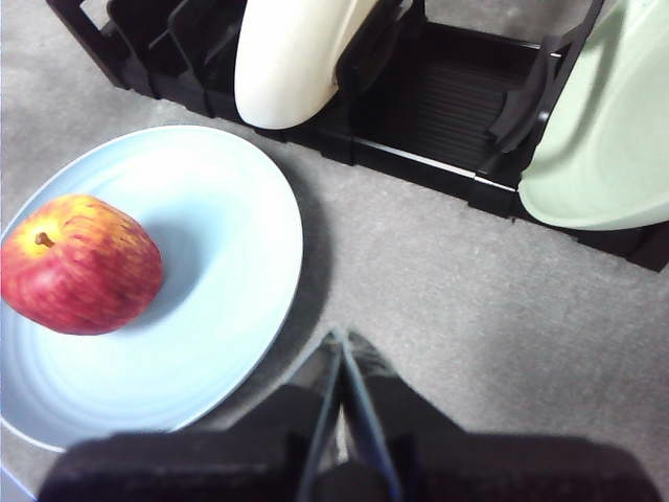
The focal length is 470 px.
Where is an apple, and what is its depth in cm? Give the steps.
Pixel: (78, 266)
Opposite edges: (45, 326), (116, 208)
Span in the image = √((116 − 45)² + (326 − 208)²) = 138 px
Actual span ≈ 6.6 cm
Depth = focal length × actual span ÷ span in the image = 470 × 6.6 ÷ 138 = 22.5 cm
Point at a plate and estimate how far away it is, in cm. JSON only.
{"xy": [220, 261], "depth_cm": 28.1}
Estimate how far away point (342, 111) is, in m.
0.28
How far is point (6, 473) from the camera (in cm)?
25.4
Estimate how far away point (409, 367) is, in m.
0.24
